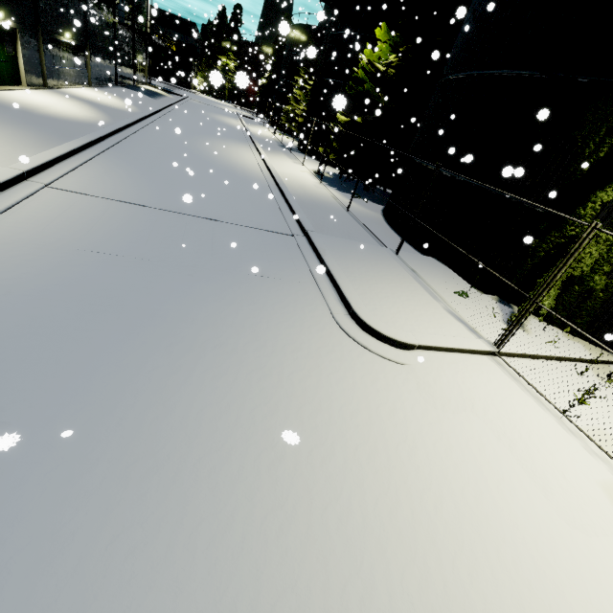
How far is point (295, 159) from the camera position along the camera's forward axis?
24578mm

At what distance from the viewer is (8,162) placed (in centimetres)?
875

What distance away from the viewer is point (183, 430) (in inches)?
138

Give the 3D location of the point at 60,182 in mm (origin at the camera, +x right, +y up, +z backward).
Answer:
(-6538, 3301, -8156)

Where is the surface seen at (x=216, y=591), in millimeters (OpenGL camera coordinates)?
(-726, -2310, -2484)

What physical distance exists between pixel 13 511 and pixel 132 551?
1.03 metres

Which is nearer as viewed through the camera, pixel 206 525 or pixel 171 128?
pixel 206 525

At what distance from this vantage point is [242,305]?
5.91 m

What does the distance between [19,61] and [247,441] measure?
77.9ft

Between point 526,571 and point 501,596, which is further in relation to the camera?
point 526,571

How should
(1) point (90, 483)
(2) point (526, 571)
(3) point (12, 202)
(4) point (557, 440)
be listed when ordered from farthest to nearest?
(3) point (12, 202) > (4) point (557, 440) > (2) point (526, 571) > (1) point (90, 483)

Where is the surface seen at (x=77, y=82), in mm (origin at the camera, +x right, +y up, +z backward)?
(-16816, 16395, -22469)

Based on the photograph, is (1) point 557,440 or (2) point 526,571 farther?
(1) point 557,440

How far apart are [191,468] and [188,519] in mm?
474

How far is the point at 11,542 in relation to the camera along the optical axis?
2.38 meters

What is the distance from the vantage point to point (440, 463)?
417cm

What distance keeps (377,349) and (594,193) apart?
7.44 m

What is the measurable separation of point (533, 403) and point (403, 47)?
20611mm

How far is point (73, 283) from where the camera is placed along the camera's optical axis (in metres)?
5.02

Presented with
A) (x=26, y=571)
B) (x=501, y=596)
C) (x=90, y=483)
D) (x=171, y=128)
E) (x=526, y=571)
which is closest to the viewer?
(x=26, y=571)

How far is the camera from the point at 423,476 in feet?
12.9

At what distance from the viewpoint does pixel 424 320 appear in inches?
279

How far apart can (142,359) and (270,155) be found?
23131 mm
